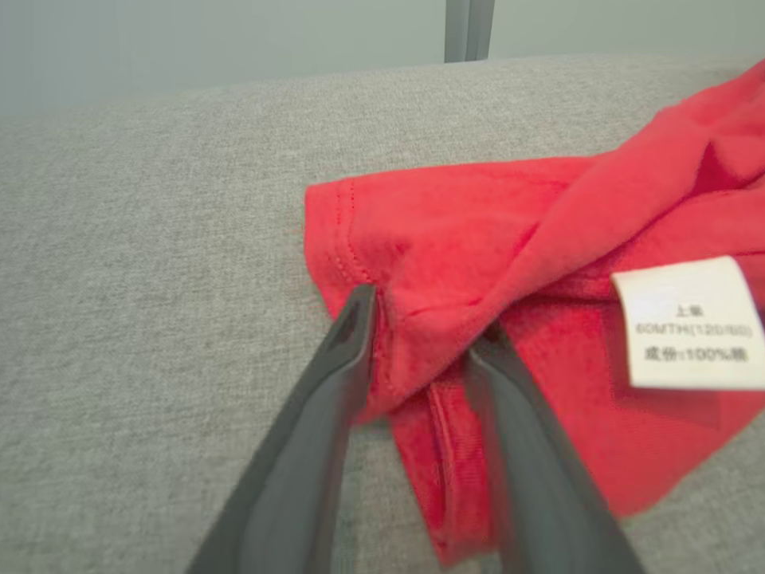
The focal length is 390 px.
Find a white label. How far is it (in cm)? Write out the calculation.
Position in the image: (693, 325)
Edges: (627, 342), (760, 321)
Span in the image = √((760 − 627)² + (342 − 321)²) = 135 px
Real span ≈ 2.6 cm
Distance = focal length × real span ÷ span in the image = 390 × 2.6 ÷ 135 = 7.5 cm
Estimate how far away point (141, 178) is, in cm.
17.2
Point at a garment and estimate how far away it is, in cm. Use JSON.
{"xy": [764, 174], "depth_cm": 11.4}
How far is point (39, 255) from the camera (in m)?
0.142
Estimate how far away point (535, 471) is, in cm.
6.2
